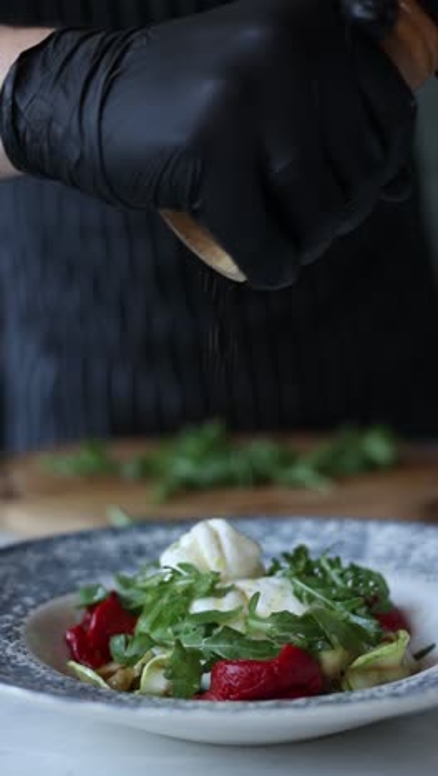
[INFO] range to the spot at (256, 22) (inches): 40.5
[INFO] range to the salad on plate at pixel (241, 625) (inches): 42.5
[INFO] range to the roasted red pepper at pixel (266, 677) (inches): 40.4
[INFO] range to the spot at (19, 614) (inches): 45.6
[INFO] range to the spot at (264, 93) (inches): 40.2
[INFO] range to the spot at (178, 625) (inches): 42.4
